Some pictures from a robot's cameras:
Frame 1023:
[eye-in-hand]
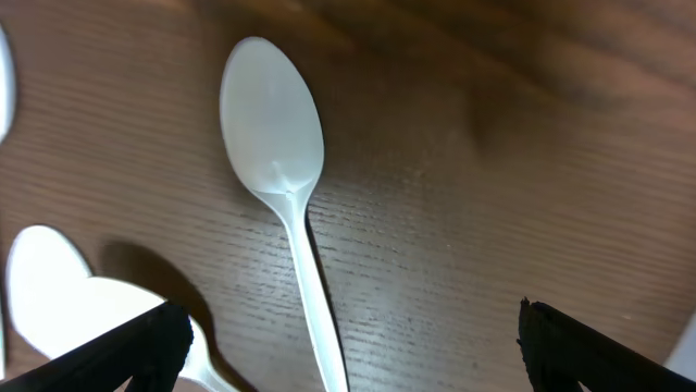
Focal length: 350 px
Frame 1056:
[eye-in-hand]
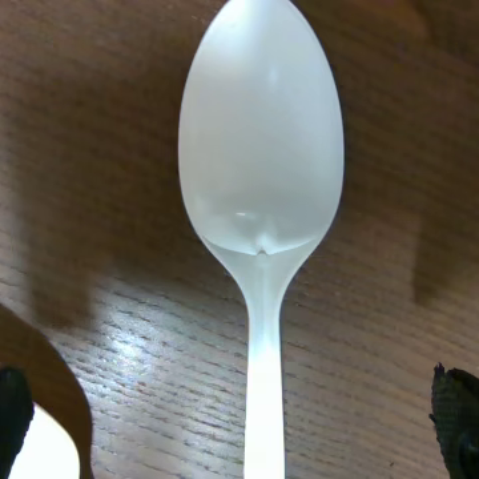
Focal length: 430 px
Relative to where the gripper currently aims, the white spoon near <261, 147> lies 0.3 inches right and 1.9 inches up.
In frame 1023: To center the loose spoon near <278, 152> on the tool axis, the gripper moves 1.1 inches left and 1.1 inches up.
